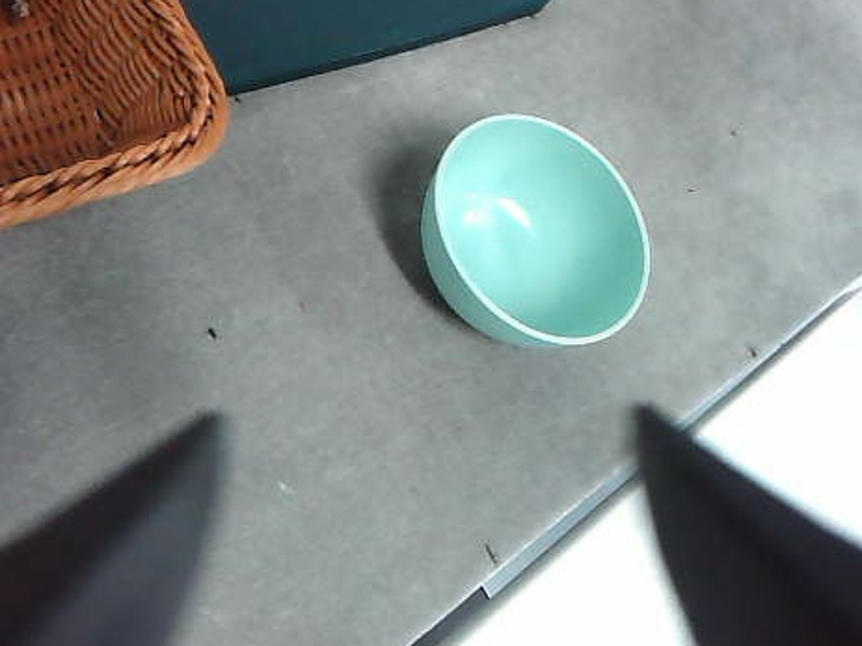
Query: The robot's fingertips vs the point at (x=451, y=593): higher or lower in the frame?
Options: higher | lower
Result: higher
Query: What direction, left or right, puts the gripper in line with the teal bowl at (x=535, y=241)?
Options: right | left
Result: right
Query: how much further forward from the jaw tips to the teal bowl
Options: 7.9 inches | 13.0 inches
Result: 13.0 inches
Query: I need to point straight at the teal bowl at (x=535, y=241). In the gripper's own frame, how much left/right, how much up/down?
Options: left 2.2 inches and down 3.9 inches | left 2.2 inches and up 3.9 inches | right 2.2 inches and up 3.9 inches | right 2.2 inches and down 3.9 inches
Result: right 2.2 inches and down 3.9 inches
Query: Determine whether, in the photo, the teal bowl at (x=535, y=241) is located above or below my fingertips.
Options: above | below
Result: above
